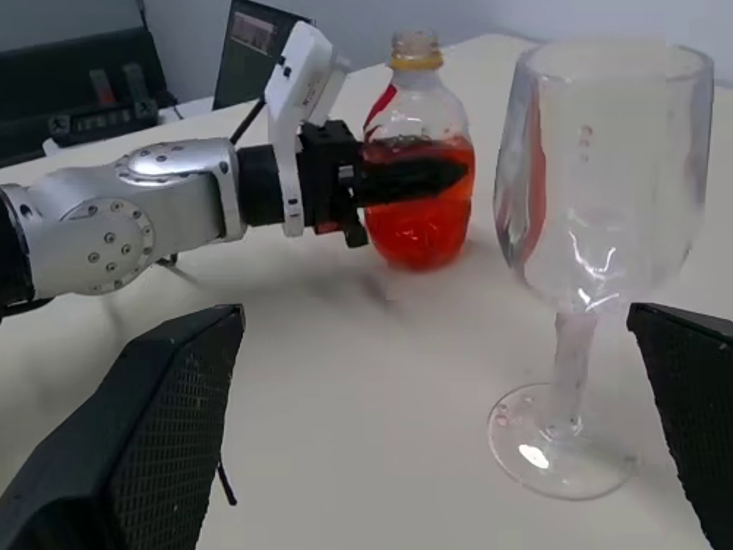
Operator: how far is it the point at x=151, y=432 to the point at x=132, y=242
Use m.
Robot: roughly 0.268 m
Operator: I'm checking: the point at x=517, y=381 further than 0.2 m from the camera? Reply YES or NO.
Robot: YES.
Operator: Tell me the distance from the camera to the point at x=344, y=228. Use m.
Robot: The camera is 0.363 m from the point at x=344, y=228.
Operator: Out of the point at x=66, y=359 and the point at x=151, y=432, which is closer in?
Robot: It looks like the point at x=151, y=432 is nearer.
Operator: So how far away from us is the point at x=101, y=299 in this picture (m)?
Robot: About 0.407 m.
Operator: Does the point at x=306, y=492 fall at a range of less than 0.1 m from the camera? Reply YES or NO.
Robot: NO.
